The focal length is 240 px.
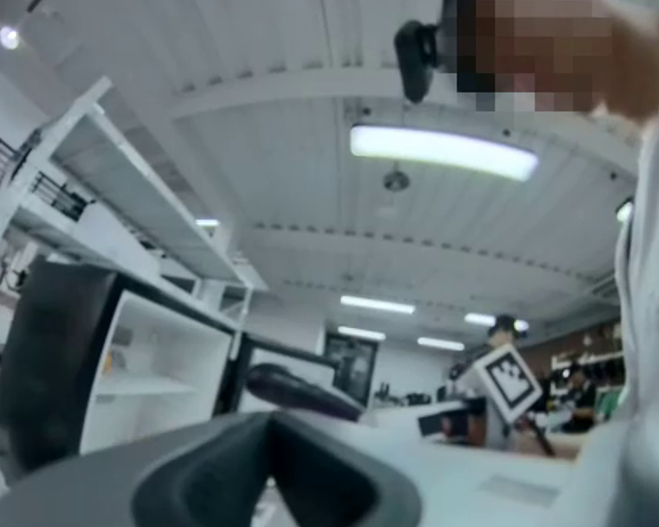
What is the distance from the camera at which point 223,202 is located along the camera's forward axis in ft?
7.758

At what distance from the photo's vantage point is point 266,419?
0.092m

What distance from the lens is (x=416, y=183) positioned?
7.143ft

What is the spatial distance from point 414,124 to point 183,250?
6.430 feet

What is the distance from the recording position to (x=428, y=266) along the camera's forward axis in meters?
3.440

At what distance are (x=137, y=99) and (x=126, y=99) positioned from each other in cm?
9.1

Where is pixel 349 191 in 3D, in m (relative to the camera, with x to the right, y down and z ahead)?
(0.208, -0.706, 2.400)

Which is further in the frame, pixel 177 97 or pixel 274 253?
pixel 274 253

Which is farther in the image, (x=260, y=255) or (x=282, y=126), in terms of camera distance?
(x=260, y=255)

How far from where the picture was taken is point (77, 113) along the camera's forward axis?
468 millimetres

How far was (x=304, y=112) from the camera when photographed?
1.661 metres

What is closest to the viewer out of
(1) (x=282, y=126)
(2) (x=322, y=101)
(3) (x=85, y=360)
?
(3) (x=85, y=360)

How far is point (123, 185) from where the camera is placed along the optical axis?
0.929 m

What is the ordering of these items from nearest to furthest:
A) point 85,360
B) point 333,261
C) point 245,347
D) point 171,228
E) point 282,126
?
point 85,360, point 245,347, point 171,228, point 282,126, point 333,261

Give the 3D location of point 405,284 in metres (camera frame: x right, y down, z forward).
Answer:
(1.274, 0.331, 4.089)

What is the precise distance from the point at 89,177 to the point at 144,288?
126.6 centimetres

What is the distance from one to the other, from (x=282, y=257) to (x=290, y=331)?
2.227 meters

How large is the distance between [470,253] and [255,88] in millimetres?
2875

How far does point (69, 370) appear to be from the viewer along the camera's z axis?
0.566 feet

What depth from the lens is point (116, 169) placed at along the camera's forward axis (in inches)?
32.19

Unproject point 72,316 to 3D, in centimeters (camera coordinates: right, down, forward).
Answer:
(-34.8, 6.5, 20.4)

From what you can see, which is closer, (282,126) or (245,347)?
(245,347)

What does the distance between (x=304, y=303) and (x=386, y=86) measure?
4916 millimetres
